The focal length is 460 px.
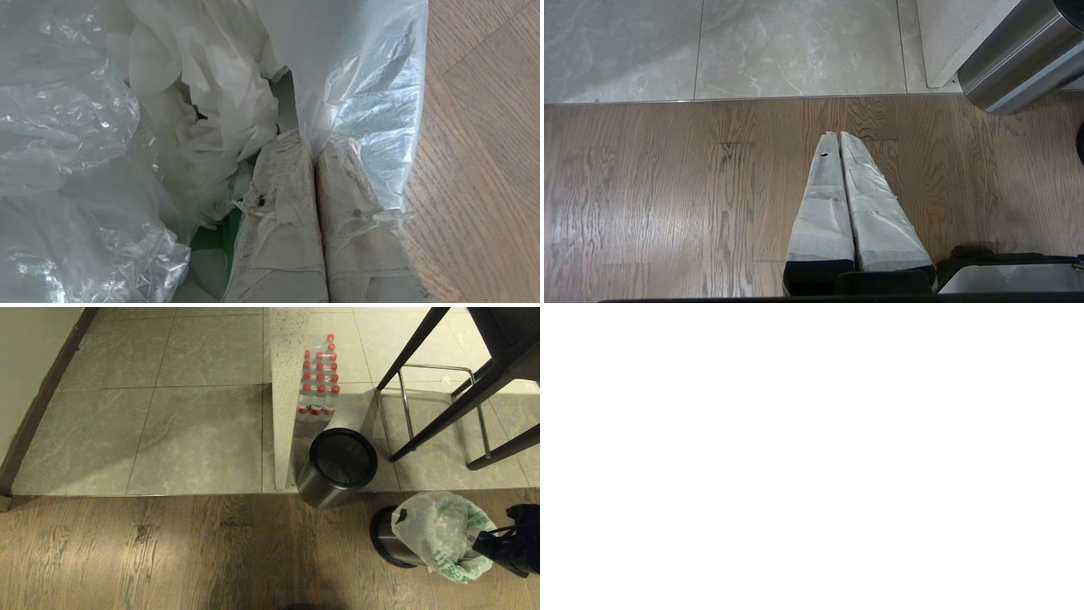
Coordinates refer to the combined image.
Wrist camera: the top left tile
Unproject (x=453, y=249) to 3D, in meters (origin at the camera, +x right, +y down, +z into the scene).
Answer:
(0.225, 0.122, 0.557)

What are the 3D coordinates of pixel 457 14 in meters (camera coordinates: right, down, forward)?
(0.177, -0.129, 0.436)

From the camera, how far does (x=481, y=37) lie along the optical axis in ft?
1.47

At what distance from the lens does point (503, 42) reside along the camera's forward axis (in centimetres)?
45.4

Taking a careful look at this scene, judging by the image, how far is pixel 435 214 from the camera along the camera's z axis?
52.8cm

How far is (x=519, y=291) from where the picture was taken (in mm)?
613

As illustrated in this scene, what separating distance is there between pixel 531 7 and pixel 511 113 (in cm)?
11.0

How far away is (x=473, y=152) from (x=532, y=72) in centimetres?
10.0

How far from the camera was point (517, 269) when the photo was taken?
1.950 ft

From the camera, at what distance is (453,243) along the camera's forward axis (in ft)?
1.81

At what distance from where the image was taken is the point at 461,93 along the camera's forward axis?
1.539ft

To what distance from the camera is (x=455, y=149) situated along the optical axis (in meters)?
0.50

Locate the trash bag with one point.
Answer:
(339, 21)
